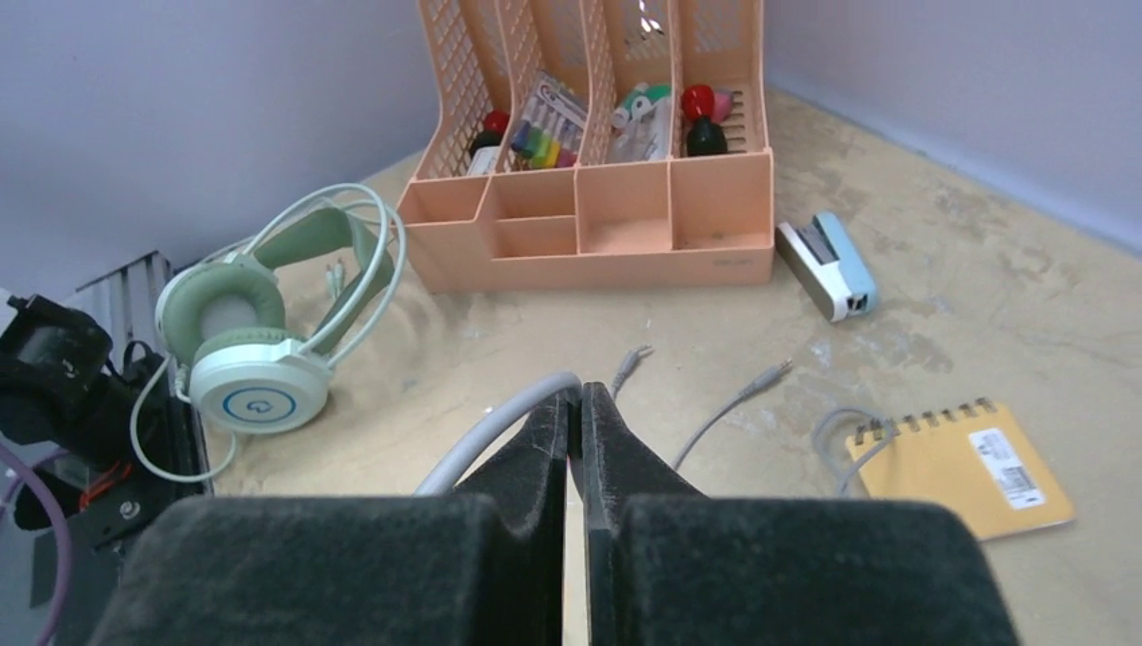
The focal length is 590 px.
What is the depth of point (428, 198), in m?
0.556
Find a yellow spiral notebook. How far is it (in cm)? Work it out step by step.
Position in the image: (962, 460)
Opposite edges: (870, 493), (1038, 457)
Apparent span = √((1038 - 870)² + (493 - 457)²) = 172 px
True span ≈ 10.5 cm
Depth = focal length · true span / apparent span = 590 · 10.5 / 172 = 36.0 cm
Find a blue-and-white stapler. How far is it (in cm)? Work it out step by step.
Position in the image: (815, 248)
Opposite edges: (800, 282), (856, 249)
Apparent span = √((856 - 800)² + (282 - 249)²) = 65 px
True span ≈ 5.0 cm
Depth = focal length · true span / apparent span = 590 · 5.0 / 65 = 45.4 cm
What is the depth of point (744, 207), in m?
0.517
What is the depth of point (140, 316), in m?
0.642
